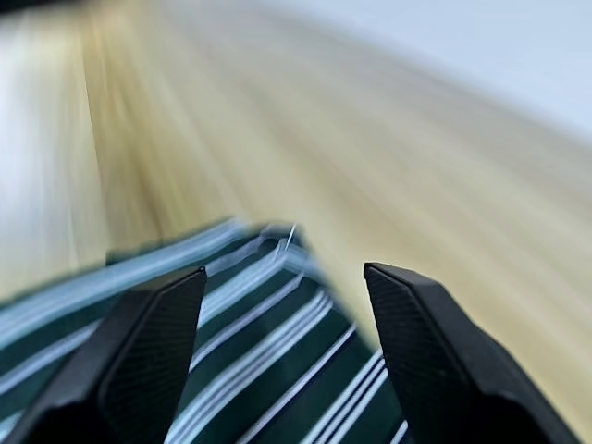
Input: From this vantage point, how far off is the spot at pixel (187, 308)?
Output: around 84 millimeters
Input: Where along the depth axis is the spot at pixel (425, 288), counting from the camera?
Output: around 70 millimeters
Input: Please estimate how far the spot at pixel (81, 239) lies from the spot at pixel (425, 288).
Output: around 209 millimeters
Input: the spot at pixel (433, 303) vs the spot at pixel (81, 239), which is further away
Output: the spot at pixel (81, 239)
